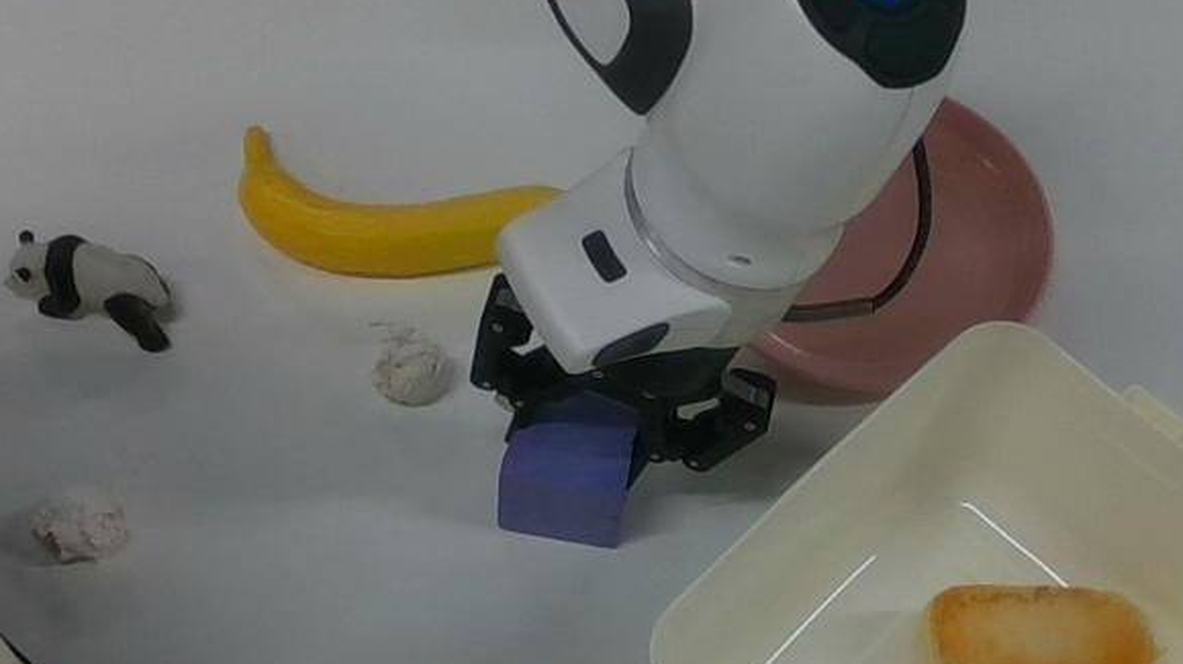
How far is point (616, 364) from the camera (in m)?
0.771
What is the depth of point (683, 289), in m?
0.696
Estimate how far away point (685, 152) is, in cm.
65.0
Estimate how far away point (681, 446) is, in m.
0.868
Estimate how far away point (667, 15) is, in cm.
63.4
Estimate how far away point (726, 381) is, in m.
0.824
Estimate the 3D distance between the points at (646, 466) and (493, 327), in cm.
11.7
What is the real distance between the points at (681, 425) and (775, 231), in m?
0.221
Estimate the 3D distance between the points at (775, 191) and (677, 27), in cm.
6.6
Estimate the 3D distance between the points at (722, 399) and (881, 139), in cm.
22.8
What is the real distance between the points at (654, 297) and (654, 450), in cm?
18.0
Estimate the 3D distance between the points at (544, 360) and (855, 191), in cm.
24.0
